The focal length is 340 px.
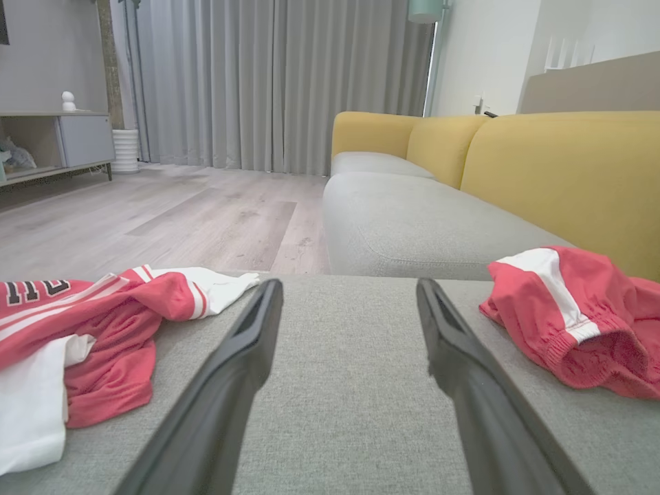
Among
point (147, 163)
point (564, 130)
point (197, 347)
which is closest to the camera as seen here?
point (197, 347)

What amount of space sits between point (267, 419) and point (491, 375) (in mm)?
193

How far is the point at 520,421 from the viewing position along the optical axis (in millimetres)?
59

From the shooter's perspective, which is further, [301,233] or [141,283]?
[301,233]

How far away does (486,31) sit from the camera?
7.235ft

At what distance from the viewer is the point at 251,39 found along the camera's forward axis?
3.358 metres

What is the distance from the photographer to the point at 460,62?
2.656 metres

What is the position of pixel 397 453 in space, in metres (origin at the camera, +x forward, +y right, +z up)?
(0.202, 0.042, -0.130)

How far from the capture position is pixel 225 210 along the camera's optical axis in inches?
84.36

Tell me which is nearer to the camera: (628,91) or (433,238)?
(433,238)

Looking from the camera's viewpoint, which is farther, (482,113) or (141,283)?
(482,113)

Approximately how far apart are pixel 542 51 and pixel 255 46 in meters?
2.676

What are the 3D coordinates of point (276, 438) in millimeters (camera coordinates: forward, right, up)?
(209, -34, -122)

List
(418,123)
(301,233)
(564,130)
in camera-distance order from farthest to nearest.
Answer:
(418,123), (301,233), (564,130)

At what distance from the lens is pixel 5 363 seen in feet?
0.691

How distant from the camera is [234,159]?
371.5 cm

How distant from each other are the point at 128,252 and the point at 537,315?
153.0cm

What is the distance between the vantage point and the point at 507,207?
1.225 metres

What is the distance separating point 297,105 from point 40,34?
6.731 ft

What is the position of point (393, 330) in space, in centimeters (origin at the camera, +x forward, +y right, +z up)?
(32.6, 6.3, -8.2)

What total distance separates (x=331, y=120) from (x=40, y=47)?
2.365 m

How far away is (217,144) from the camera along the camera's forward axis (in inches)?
143.94

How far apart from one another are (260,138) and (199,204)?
5.519ft
